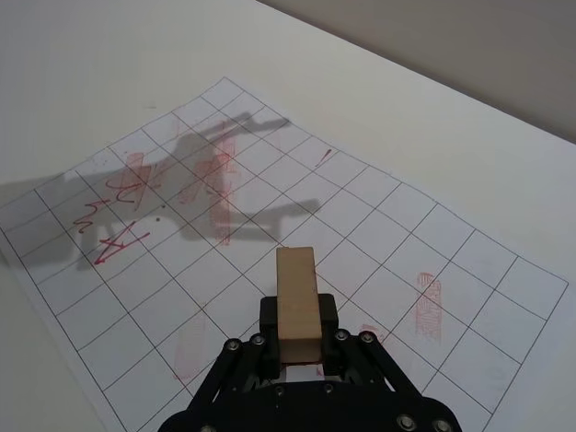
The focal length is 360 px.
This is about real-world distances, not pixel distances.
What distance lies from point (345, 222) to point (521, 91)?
170mm

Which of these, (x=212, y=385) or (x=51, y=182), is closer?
(x=212, y=385)

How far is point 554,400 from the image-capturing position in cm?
17.0

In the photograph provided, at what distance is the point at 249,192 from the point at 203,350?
0.106 metres

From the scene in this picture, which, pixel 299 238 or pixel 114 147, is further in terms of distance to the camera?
pixel 114 147

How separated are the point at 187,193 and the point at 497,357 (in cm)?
20.7

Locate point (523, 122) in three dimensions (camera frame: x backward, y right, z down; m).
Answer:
(-0.262, 0.171, -0.068)

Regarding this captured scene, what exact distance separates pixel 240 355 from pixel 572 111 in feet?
0.890

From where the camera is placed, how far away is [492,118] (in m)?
0.266

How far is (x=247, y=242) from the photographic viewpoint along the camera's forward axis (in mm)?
227

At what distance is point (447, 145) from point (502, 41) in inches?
3.33

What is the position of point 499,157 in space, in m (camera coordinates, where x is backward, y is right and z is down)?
(-0.245, 0.144, -0.039)

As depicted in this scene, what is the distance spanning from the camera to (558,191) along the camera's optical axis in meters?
0.227

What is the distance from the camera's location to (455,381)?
6.94 inches

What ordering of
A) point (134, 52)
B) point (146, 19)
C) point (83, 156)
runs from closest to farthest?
point (83, 156) < point (134, 52) < point (146, 19)

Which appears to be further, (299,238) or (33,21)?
(33,21)

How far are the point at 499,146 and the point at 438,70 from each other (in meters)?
0.093

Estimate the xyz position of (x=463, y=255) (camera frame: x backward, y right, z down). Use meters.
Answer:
(-0.211, 0.102, 0.023)

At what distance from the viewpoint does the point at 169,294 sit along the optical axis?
8.21 inches

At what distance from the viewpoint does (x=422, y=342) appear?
187mm

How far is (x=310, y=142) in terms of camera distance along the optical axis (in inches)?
10.63

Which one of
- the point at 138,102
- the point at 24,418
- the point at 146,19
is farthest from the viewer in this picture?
the point at 146,19

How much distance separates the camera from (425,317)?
7.64 inches
